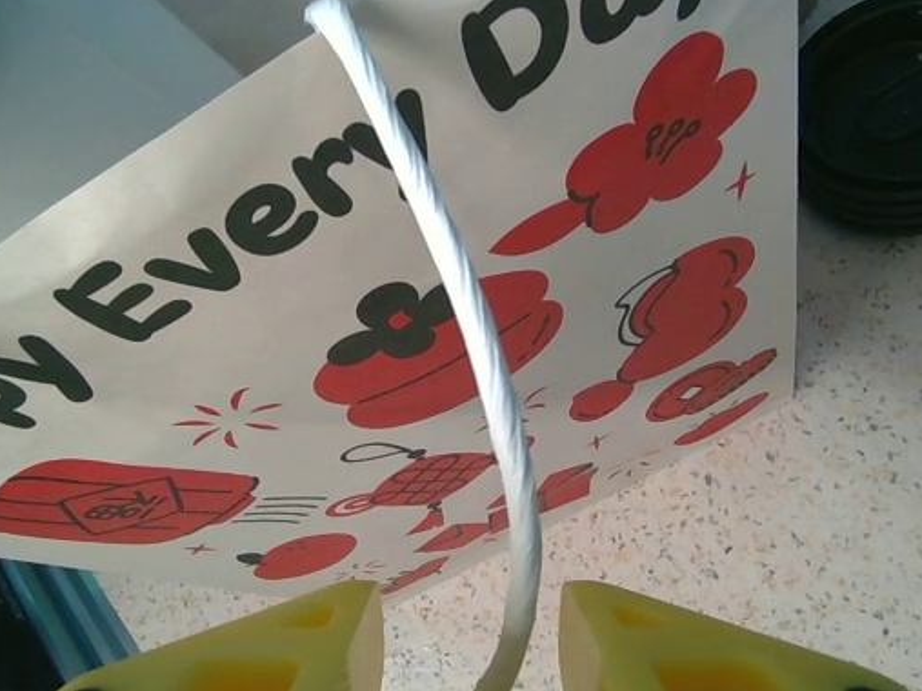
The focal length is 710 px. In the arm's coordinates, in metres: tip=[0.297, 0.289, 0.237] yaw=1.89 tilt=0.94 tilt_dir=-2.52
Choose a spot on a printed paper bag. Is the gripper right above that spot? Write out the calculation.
Printed paper bag: pixel (204, 379)
Spot straight below the gripper: (682, 647)
Error right in the picture ~ -0.058 m
Error up in the picture ~ 0.044 m
Picture right, in the arm's axes = (cos(yaw), sin(yaw)) = (cos(1.89), sin(1.89)) = (-0.314, 0.949)
Picture up, in the arm's axes = (-sin(yaw), cos(yaw)) = (-0.949, -0.314)
Move = error right * picture right + error up * picture up = -0.058 * (-0.314, 0.949) + 0.044 * (-0.949, -0.314) = (-0.024, -0.069) m
Goal = tip + move = (0.297, 0.289) + (-0.024, -0.069) = (0.273, 0.220) m
Distance to move = sqrt((-0.024)**2 + (-0.069)**2) = 0.073 m
Lined up (within 0.02 m)? 0.073 >= 0.02, so no
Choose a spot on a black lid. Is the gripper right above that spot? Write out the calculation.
Black lid: pixel (919, 80)
Spot straight below the gripper: (682, 647)
Error right in the picture ~ 0.125 m
Error up in the picture ~ 0.206 m
Picture right, in the arm's axes = (cos(yaw), sin(yaw)) = (cos(1.89), sin(1.89)) = (-0.314, 0.949)
Picture up, in the arm's axes = (-sin(yaw), cos(yaw)) = (-0.949, -0.314)
Move = error right * picture right + error up * picture up = 0.125 * (-0.314, 0.949) + 0.206 * (-0.949, -0.314) = (-0.235, 0.054) m
Goal = tip + move = (0.297, 0.289) + (-0.235, 0.054) = (0.062, 0.343) m
Distance to move = sqrt((-0.235)**2 + 0.054**2) = 0.241 m
Lined up (within 0.02 m)? 0.241 >= 0.02, so no
